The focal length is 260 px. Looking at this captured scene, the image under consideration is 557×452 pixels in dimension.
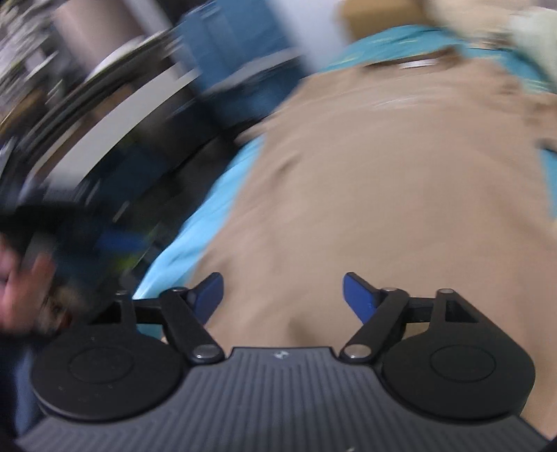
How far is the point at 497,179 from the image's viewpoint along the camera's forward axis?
192mm

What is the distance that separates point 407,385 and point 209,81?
1.772 m

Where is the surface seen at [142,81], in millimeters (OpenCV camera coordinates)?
(-483, -456, 717)

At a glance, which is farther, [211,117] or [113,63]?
[211,117]

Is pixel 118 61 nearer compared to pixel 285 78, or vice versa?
pixel 118 61

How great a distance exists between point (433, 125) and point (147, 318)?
0.367m

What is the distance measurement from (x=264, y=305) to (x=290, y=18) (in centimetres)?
134.1

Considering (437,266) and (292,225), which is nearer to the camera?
(437,266)

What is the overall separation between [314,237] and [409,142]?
0.175m

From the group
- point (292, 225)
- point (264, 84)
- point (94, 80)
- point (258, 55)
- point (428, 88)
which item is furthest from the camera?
point (258, 55)

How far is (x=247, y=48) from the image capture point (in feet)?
3.993

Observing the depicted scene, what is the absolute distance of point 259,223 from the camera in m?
0.311

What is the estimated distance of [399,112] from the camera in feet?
1.146

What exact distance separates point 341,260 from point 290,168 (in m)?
0.180

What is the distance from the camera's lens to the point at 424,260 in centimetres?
19.1

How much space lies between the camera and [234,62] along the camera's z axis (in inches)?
52.76

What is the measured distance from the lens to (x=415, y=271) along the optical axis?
0.189 meters

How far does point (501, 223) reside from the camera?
0.168 m

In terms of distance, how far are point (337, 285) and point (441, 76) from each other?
431 mm

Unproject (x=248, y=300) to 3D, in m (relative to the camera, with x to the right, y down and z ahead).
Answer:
(-0.033, 0.084, 0.238)

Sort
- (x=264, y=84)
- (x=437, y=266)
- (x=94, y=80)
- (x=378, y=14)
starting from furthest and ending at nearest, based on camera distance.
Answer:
1. (x=264, y=84)
2. (x=378, y=14)
3. (x=94, y=80)
4. (x=437, y=266)

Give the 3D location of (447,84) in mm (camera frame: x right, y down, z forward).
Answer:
(286, -223, 341)

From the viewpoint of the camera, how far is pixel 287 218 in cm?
29.7
